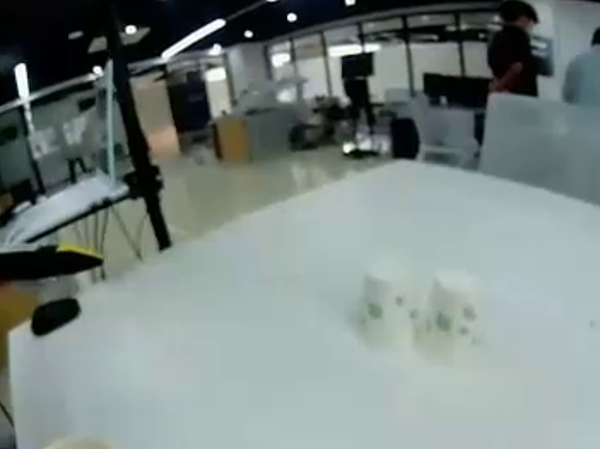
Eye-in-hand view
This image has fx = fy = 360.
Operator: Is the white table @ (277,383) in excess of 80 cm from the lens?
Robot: No
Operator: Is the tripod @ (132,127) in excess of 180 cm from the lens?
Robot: No
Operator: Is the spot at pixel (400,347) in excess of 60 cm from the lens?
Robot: No
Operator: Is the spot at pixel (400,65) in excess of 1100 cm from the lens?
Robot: No
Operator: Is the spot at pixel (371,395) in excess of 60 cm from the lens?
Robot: No
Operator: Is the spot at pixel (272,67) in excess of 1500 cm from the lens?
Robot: No
